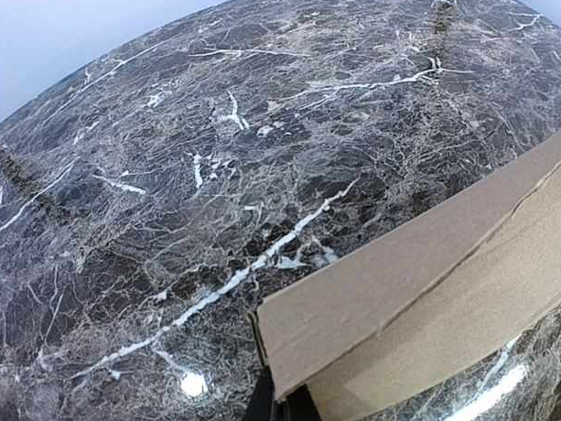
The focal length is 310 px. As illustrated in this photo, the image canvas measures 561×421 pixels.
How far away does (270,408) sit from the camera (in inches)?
2.63

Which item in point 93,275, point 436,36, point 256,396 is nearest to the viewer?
point 256,396

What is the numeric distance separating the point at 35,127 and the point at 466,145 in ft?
1.905

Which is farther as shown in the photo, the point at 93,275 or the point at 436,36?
the point at 436,36

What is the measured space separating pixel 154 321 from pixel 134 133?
0.698ft

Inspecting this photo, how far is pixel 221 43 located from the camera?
1.274ft

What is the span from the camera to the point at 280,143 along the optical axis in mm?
272

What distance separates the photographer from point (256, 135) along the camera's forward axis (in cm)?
28.2

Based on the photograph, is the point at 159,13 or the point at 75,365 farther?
the point at 159,13

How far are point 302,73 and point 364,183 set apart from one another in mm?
159

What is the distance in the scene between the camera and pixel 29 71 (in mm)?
433

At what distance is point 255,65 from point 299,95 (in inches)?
3.34

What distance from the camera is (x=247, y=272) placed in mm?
215

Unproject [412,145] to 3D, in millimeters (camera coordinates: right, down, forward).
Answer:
(113, -55, 251)

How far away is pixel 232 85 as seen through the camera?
0.329 m

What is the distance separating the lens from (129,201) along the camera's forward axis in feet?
0.871

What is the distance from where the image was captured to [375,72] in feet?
1.010

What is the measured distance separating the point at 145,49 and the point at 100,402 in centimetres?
48.3

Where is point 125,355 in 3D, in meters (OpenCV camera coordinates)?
(-0.112, 0.106, 0.193)

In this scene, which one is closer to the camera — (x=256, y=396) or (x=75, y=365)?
(x=256, y=396)

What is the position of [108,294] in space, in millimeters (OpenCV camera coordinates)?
(-138, 67, 220)

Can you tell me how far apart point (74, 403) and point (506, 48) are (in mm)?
622

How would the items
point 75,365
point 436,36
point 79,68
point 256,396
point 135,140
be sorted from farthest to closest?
point 79,68
point 436,36
point 135,140
point 75,365
point 256,396
